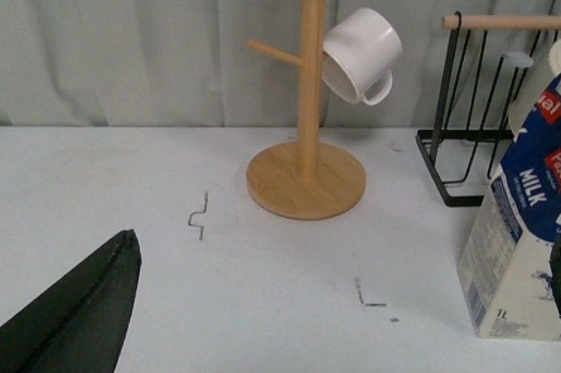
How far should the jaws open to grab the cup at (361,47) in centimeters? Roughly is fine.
9 cm.
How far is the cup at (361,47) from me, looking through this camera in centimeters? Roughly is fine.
47 cm.
